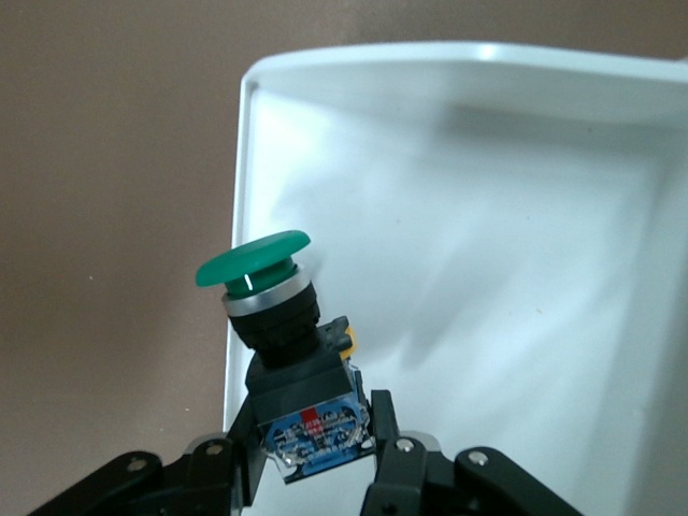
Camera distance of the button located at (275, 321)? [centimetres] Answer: 13 cm
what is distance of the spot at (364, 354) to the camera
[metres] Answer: 0.25 m
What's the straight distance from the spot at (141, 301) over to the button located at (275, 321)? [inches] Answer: 7 in
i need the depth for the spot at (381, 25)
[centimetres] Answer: 24 cm
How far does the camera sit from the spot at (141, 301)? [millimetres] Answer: 275 mm
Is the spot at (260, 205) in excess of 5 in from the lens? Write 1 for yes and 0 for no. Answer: 1
